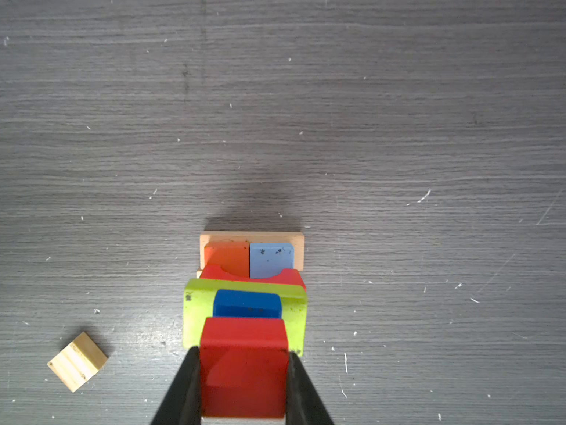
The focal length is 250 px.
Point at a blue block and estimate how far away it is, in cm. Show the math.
Location: (271, 258)
Endpoints: (249, 260), (294, 260)
Apparent size = 294 - 249 = 45 px
Physical size: about 2.9 cm
Distance from the camera = focal length * physical size / apparent size = 250 * 2.9 / 45 = 16.1 cm
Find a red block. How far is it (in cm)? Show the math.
Location: (242, 345)
Endpoints: (200, 366), (287, 368)
Apparent size = sqrt((287 - 200)^2 + (368 - 366)^2) = 87 px
Physical size: about 2.9 cm
Distance from the camera = focal length * physical size / apparent size = 250 * 2.9 / 87 = 8.3 cm
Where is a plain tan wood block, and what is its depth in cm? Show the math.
Location: (80, 359)
Endpoints: (65, 347), (91, 377)
Apparent size = sqrt((91 - 65)^2 + (377 - 347)^2) = 40 px
Physical size: about 3.0 cm
Distance from the camera = focal length * physical size / apparent size = 250 * 3.0 / 40 = 18.8 cm
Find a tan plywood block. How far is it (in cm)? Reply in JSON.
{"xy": [211, 236], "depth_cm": 17.8}
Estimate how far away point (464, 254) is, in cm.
18.7
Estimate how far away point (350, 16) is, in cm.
16.5
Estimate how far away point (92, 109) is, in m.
0.18
